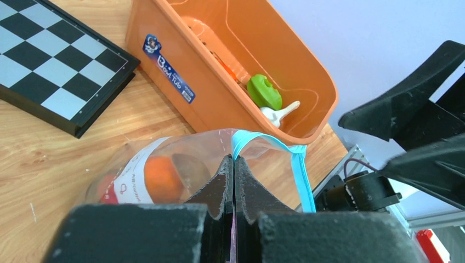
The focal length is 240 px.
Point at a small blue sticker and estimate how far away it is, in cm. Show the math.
Pixel: (152, 46)
Edge pixels: (146, 39), (191, 101)
Size in pixels = sqrt((191 - 146)**2 + (101 - 39)**2) = 77 px
Actual size ~ 11.9 cm
Depth = focal length * actual size / size in pixels = 240 * 11.9 / 77 = 37.1 cm
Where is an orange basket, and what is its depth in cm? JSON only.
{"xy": [212, 34], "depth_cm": 57.9}
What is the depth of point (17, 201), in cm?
26.4
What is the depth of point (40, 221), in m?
0.267
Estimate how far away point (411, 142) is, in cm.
23.3
